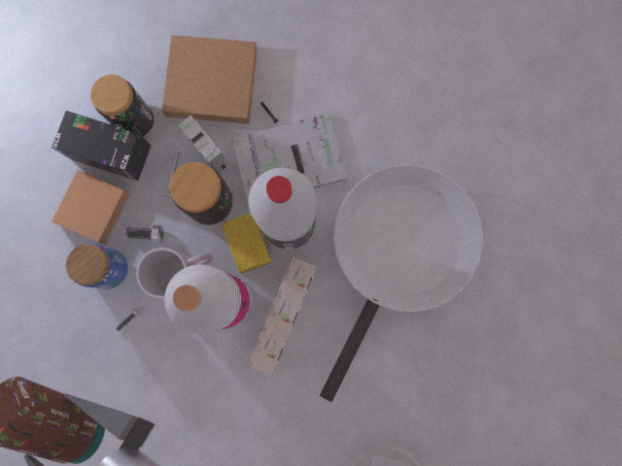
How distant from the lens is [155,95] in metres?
1.021

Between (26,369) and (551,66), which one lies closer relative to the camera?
(26,369)

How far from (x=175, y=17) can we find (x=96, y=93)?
0.245 m

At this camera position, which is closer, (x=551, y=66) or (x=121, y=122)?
(x=121, y=122)

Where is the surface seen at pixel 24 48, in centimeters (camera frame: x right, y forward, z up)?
(-50.4, 103.3, 32.6)

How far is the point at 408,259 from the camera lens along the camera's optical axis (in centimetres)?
97.9

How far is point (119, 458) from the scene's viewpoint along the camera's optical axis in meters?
0.582

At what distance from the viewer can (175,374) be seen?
96.0cm

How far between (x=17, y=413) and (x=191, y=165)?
16.16 inches

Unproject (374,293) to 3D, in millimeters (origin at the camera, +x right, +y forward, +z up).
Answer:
(103, 950, -98)

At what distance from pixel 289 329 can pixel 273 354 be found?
0.046 m

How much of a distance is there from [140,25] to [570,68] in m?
0.761

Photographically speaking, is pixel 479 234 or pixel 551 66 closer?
pixel 479 234

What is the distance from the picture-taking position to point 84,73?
102.7 centimetres

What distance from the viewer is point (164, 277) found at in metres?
0.976

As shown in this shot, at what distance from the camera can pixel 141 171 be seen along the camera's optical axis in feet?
3.283

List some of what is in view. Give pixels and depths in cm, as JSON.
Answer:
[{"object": "box", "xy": [203, 144], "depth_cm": 92.3}, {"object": "bottle", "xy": [206, 300], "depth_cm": 69.6}]

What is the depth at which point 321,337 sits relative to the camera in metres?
0.967
